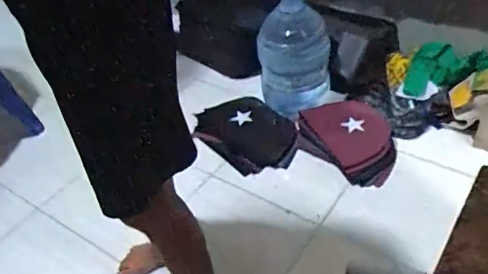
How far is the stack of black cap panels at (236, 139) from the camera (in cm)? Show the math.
Endpoints: (192, 135), (297, 135)
Physical span ≈ 36.9 cm
Span in the image = 297 − 192 = 105 px
Focal length ≈ 480 px
Depth = focal length × physical span ÷ span in the image = 480 × 36.9 ÷ 105 = 168.7 cm
